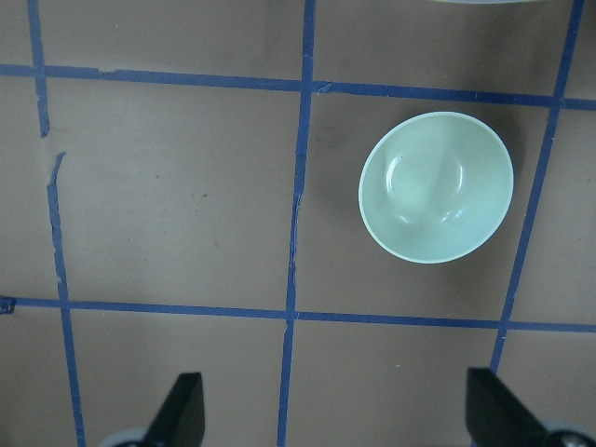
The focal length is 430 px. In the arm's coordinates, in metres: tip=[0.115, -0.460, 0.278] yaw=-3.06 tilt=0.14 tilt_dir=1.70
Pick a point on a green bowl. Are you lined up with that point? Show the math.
Green bowl: at (435, 191)
Spot straight below the gripper: (309, 210)
Gap right in the image ≈ 0.125 m
Gap up in the image ≈ 0.018 m
Image right, in the arm's axes = (cos(yaw), sin(yaw)) = (cos(-3.06), sin(-3.06)) = (-0.997, -0.082)
Image up, in the arm's axes = (-sin(yaw), cos(yaw)) = (0.082, -0.997)
Move = gap right × image right + gap up × image up = 0.125 × (-0.997, -0.082) + 0.018 × (0.082, -0.997) = (-0.123, -0.028) m
New position = tip + move = (0.115, -0.460) + (-0.123, -0.028) = (-0.008, -0.488) m
Distance to move = √((-0.123)² + (-0.028)²) = 0.126 m
Lined up (within 0.02 m)? 0.126 ≥ 0.02, so no
